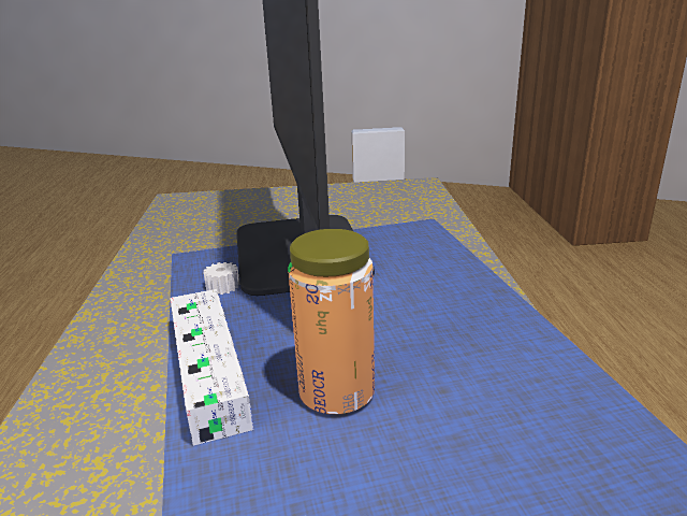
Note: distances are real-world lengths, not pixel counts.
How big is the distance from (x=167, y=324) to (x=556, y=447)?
418 millimetres

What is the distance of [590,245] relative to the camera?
244.4 centimetres

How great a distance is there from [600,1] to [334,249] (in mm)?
2124

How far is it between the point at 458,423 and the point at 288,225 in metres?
0.46

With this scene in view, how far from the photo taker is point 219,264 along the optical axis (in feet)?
2.33

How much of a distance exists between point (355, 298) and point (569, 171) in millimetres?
2242

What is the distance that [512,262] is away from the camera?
232.4 cm

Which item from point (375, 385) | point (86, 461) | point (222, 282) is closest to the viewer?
point (86, 461)

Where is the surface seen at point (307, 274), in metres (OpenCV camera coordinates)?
(-0.028, 0.013, 0.434)

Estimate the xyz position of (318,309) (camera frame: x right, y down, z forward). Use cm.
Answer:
(-2.0, 3.9, 43.7)

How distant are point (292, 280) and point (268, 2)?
480 mm

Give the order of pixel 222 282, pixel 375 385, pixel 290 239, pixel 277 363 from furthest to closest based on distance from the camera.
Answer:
1. pixel 290 239
2. pixel 222 282
3. pixel 277 363
4. pixel 375 385

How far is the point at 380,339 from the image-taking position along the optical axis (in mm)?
590

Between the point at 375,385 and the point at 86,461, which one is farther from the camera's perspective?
the point at 375,385

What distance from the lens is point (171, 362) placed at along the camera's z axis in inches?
22.30

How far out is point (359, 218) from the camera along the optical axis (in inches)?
35.44

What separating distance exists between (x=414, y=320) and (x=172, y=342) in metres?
0.26

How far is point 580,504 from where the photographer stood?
396 millimetres

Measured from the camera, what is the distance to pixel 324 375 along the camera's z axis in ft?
1.52

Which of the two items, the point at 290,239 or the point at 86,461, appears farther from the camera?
the point at 290,239

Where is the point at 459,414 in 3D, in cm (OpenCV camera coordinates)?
(10.0, 13.4, 48.3)

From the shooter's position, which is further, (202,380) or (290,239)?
(290,239)

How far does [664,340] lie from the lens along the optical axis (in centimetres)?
179.3
